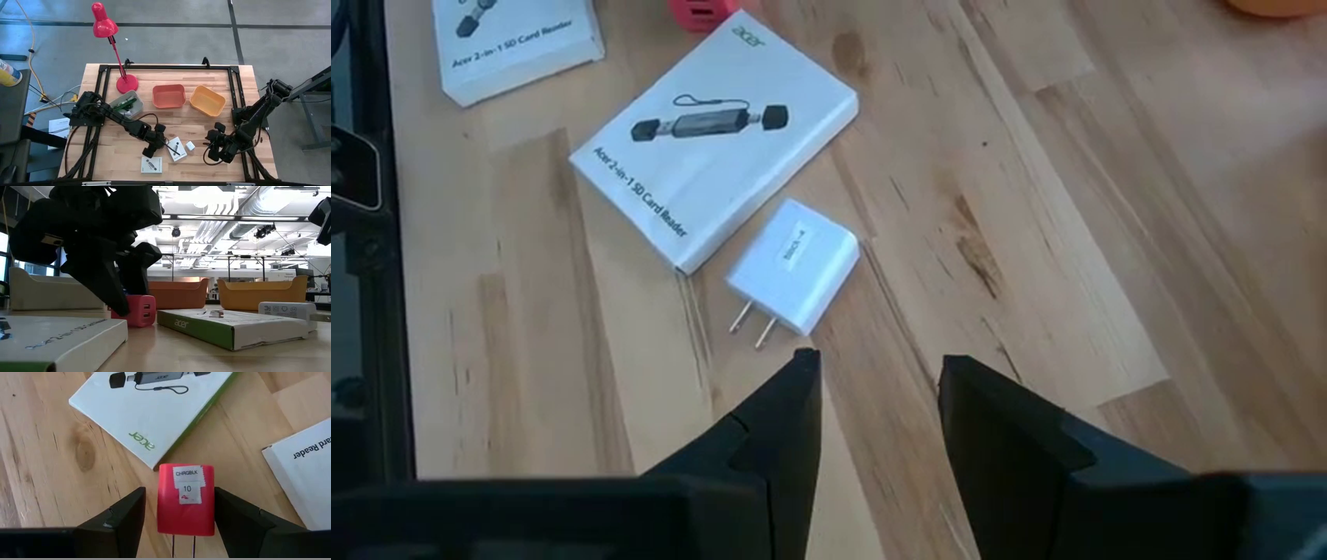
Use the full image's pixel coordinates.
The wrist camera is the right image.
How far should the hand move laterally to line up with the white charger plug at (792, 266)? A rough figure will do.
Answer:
left by 3 centimeters
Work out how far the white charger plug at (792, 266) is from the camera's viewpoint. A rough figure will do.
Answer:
20 centimeters
